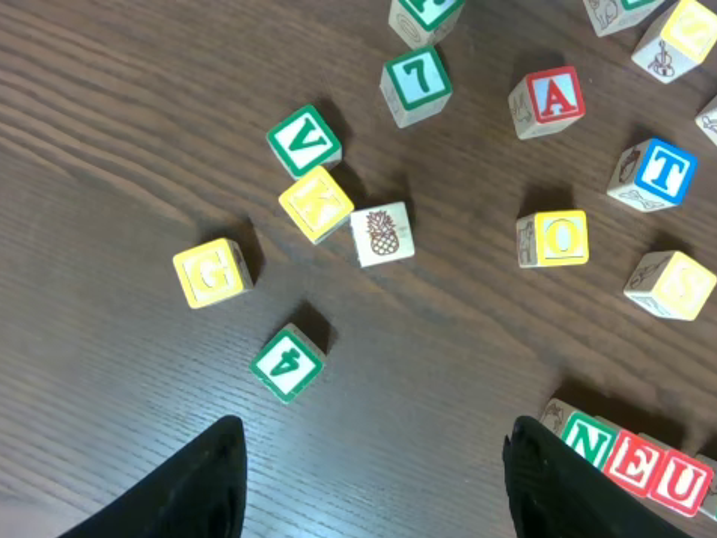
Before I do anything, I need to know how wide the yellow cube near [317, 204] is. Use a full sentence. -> Width-wise, the yellow cube near [317, 204] comes in at 3.0 cm.
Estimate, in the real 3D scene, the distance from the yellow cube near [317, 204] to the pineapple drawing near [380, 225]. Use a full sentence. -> The yellow cube near [317, 204] and the pineapple drawing near [380, 225] are 3.6 cm apart.
